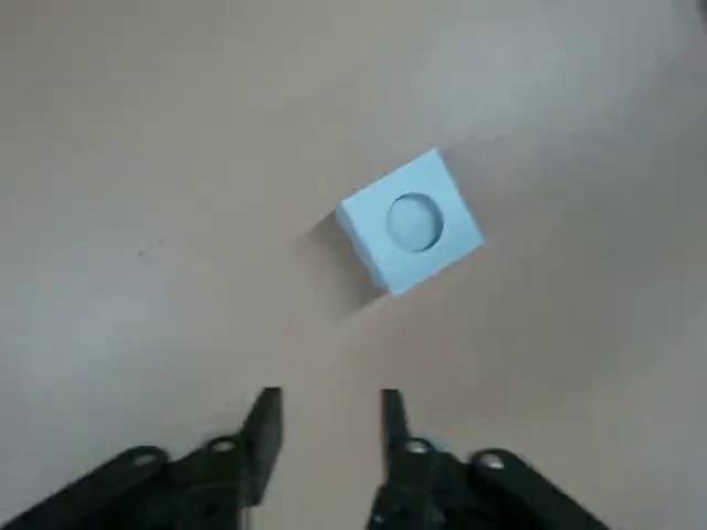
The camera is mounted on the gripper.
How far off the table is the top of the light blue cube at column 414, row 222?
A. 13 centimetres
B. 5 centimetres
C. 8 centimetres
C.
